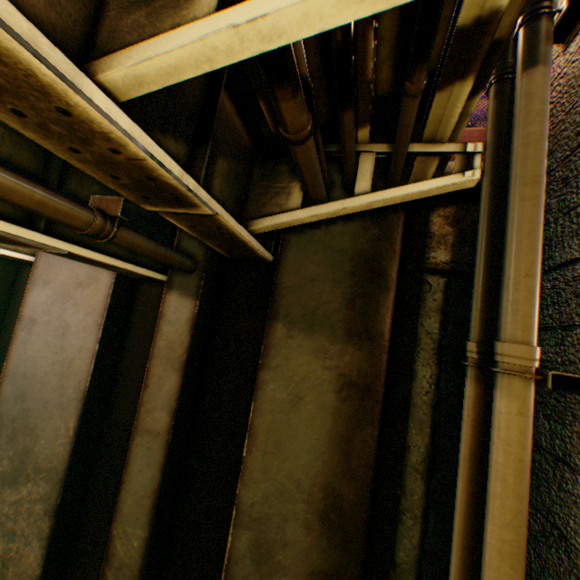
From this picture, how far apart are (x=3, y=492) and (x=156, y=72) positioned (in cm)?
548

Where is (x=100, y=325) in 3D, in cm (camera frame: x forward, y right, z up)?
(392, -257, -48)

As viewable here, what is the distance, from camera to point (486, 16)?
5.47 feet

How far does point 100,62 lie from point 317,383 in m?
2.96

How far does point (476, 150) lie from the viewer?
2.64m

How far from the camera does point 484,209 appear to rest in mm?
2500

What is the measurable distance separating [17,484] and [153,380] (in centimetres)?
238

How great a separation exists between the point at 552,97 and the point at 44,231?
14.5 feet

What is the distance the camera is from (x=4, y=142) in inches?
87.3

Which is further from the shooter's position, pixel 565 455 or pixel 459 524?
pixel 459 524

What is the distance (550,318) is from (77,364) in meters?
5.09

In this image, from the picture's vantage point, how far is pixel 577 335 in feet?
5.67

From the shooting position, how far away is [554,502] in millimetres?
1741

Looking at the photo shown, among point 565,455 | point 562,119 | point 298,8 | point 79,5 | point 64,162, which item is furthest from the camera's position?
point 64,162

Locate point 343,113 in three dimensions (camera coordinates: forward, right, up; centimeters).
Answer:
(217, 40, 132)

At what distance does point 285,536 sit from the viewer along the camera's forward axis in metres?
2.95

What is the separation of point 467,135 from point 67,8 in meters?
4.73

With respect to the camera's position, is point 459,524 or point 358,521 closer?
point 459,524

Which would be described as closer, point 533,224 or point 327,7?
point 327,7

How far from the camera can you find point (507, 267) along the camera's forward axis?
1.92 meters

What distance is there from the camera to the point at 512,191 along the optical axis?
199cm

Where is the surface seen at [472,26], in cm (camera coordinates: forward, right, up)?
(173, 109, 157)

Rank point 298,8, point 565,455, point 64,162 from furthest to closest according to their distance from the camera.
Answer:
1. point 64,162
2. point 565,455
3. point 298,8
